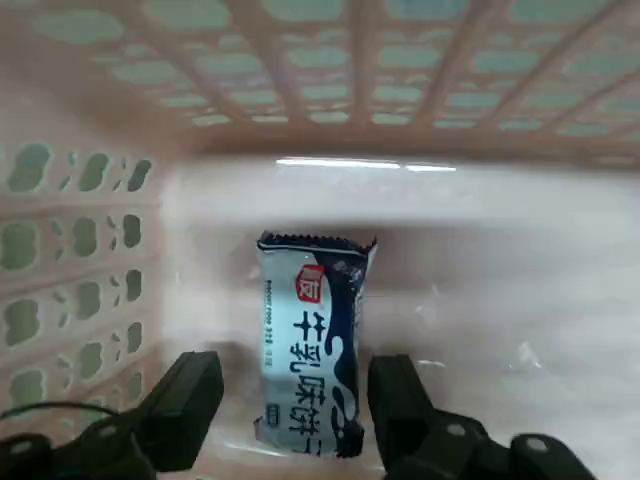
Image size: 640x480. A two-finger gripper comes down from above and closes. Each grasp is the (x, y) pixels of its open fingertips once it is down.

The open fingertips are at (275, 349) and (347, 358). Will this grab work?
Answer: No

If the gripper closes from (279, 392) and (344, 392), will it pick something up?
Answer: No

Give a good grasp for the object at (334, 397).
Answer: [[240, 332], [383, 340]]

